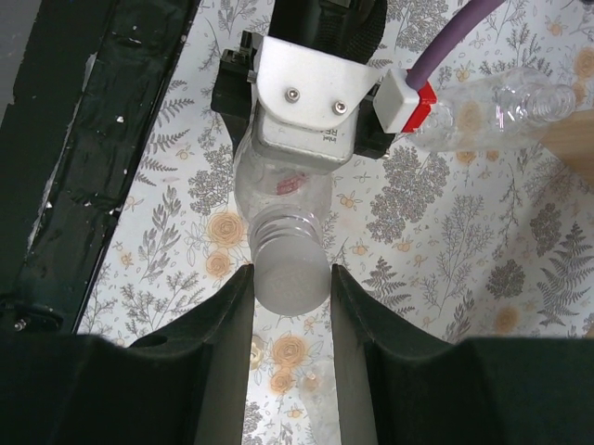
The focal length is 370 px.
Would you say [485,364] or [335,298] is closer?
[485,364]

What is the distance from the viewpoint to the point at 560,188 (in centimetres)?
49.6

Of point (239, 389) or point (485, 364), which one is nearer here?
point (485, 364)

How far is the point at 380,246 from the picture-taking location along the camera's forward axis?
1.481 feet

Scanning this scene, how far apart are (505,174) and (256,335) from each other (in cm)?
37.9

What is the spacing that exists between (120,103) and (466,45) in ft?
1.300

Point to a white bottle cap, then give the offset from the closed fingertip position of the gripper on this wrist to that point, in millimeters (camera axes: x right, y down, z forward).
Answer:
(290, 274), offset (-1, 0, -8)

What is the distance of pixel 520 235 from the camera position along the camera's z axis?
495mm

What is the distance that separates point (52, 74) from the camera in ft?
1.128

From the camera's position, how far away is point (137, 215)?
1.259ft

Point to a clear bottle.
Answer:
[278, 189]

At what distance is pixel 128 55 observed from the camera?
0.358 meters

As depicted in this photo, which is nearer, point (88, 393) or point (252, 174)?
point (88, 393)

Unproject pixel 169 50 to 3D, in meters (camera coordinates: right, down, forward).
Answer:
(-0.129, -0.178, 0.366)

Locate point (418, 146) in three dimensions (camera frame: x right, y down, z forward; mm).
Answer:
(146, -97, 439)

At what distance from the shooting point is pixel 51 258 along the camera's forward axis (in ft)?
1.229

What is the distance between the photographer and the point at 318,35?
7.59 inches

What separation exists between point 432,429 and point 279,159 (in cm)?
12.5

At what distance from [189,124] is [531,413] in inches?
15.46
